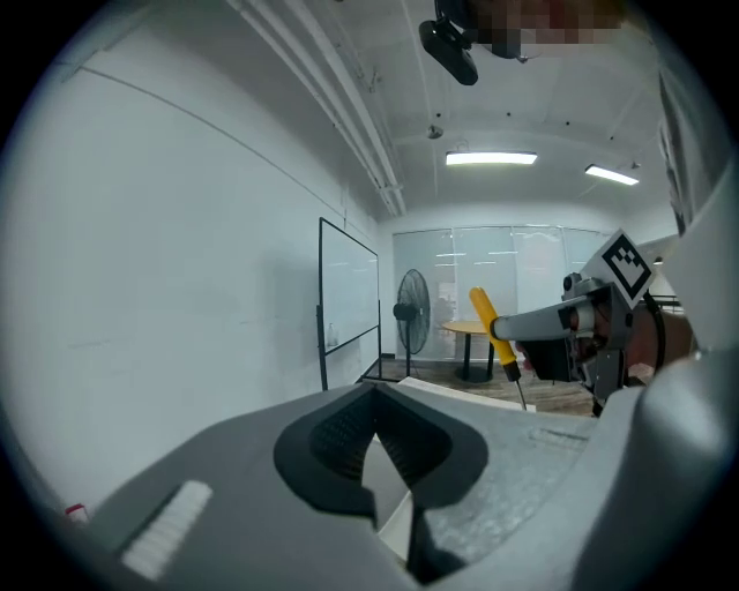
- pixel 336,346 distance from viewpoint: 117.0cm.
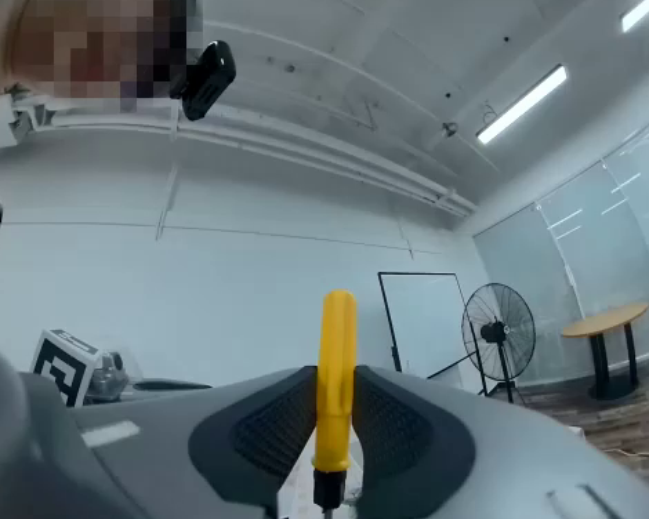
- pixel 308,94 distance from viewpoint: 201.0cm.
